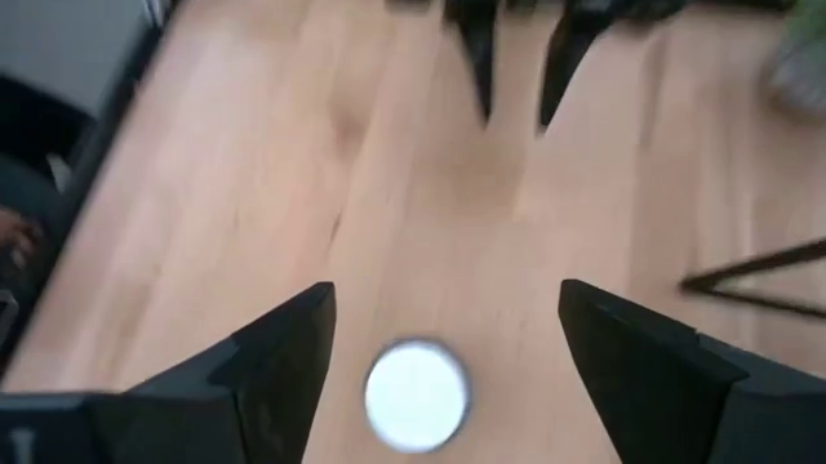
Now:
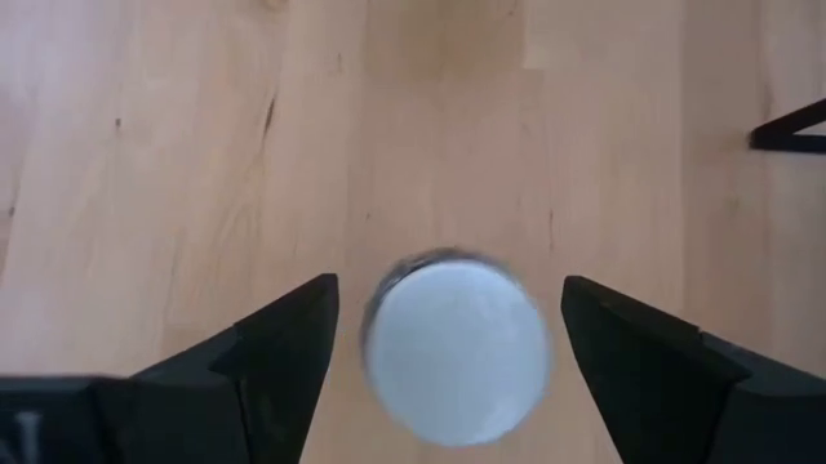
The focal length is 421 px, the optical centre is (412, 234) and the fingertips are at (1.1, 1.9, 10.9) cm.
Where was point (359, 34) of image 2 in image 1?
[405, 177]
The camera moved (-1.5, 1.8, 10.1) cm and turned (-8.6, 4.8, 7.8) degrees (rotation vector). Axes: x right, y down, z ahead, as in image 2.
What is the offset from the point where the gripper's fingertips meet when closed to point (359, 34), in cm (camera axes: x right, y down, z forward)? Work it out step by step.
Same point in image 1: (405, 177)
Lens distortion: small
Corrected for the turn = (405, 177) rotated by (8.6, -4.8, -7.8) degrees = (356, 114)
Parallax in y = 114 - 34 = 80 px
Pixels from centre = 114 - 234 = -120 px
Depth = (focal length * move down - pixels from centre * move ahead) / parallax = (421 * 1.8 - (-120) * 10.1) / 80 = (757.8 - (-1212)) / 80 = 1969.8 / 80 = 24.6 cm
Right of the camera = (x - centre x) * depth / focal length = (359 - 412) * 24.6 / 421 = -3.1 cm
Down from the camera = (y - centre y) * depth / focal length = (34 - 234) * 24.6 / 421 = -11.7 cm
Offset = (right, down, depth) - fingertips = (-3.1, -11.7, 24.6) - (1.1, 1.9, 10.9) = (-4.2, -13.6, 13.7) cm
Between the fingers? no
